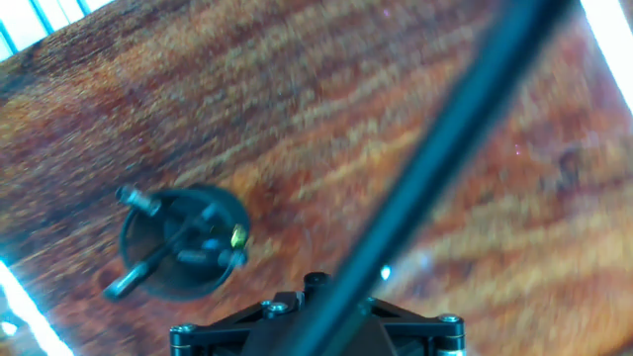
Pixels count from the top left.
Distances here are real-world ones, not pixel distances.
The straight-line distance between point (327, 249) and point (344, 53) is 19.4 cm.
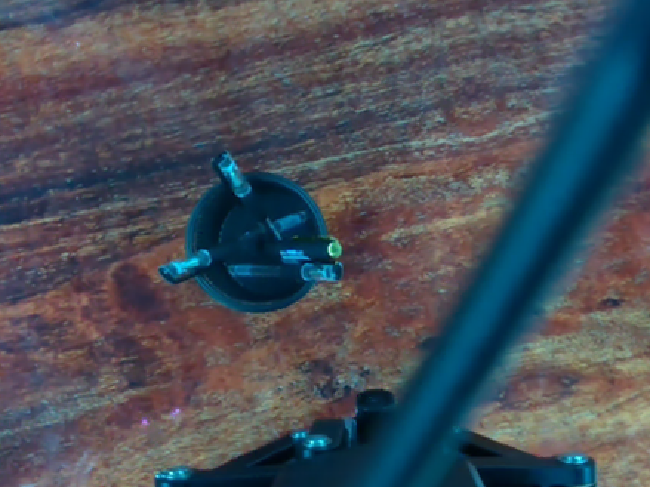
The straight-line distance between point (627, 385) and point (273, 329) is 28.8 cm.
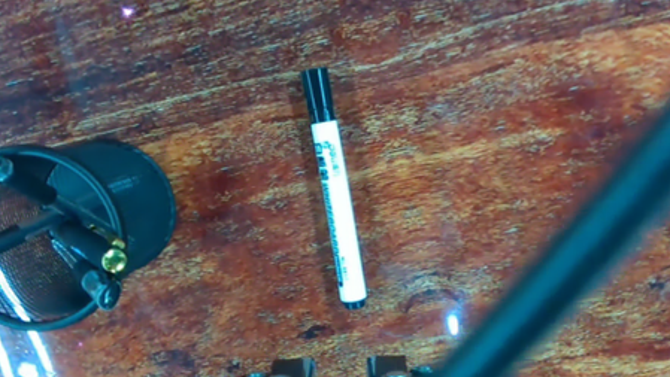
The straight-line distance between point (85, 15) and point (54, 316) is 18.0 cm.
